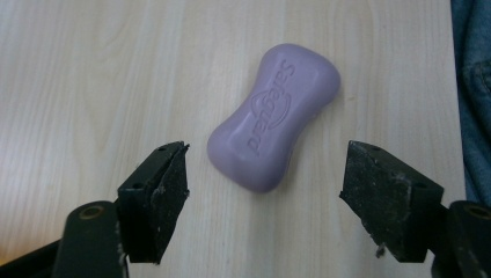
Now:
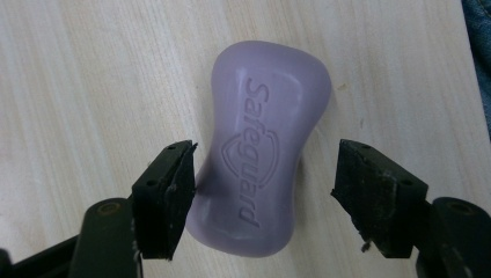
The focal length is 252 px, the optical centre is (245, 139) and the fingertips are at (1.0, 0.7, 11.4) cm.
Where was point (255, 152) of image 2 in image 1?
[273, 105]
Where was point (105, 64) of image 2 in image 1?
[197, 42]
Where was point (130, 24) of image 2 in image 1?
[222, 24]
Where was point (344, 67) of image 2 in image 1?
[356, 84]
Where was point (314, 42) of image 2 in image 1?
[339, 64]
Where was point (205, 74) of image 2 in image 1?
[257, 63]
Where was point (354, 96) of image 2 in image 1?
[358, 107]
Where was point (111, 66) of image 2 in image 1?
[200, 44]
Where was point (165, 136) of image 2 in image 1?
[215, 95]
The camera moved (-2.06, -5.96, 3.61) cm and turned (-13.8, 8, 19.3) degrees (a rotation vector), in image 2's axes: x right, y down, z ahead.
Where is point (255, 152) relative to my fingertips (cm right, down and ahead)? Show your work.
Same point in image 1: (273, 105)
Lens distortion: small
Corrected for the turn = (273, 105) rotated by (13.8, -8, -19.3) degrees = (215, 39)
Shift in y = 39 - 152 = -113 px
Pixels from centre = 39 - 139 = -100 px
Depth = (focal length × move down - pixels from centre × move ahead) / shift = (252 × (-5.96) - (-100) × 3.61) / (-113) = (-1501.92 - (-361)) / (-113) = -1140.92 / (-113) = 10.1 cm
Right of the camera = (x - centre x) × depth / focal length = (255 - 245) × 10.1 / 252 = 0.4 cm
Down from the camera = (y - centre y) × depth / focal length = (152 - 139) × 10.1 / 252 = 0.5 cm
From the fingertips = (right, down, depth) - fingertips = (0.4, 0.5, 10.1) - (1.0, 0.7, 11.4) = (-0.6, -0.2, -1.3) cm
Is that point where the fingertips would close? yes
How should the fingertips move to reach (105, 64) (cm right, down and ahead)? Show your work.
Same point in image 1: (197, 42)
Lens distortion: small
Corrected for the turn = (197, 42) rotated by (13.8, -8, -19.3) degrees = (104, -9)
Shift in y = -9 - 64 = -73 px
Pixels from centre = -9 - 139 = -148 px
Depth = (focal length × move down - pixels from centre × move ahead) / shift = (252 × (-5.96) - (-148) × 3.61) / (-73) = (-1501.92 - (-534.28)) / (-73) = -967.64 / (-73) = 13.3 cm
Right of the camera = (x - centre x) × depth / focal length = (105 - 245) × 13.3 / 252 = -7.4 cm
Down from the camera = (y - centre y) × depth / focal length = (64 - 139) × 13.3 / 252 = -4.0 cm
From the fingertips = (right, down, depth) - fingertips = (-7.4, -4.0, 13.3) - (1.0, 0.7, 11.4) = (-8.4, -4.7, 1.9) cm
Is that point where the fingertips would close? no
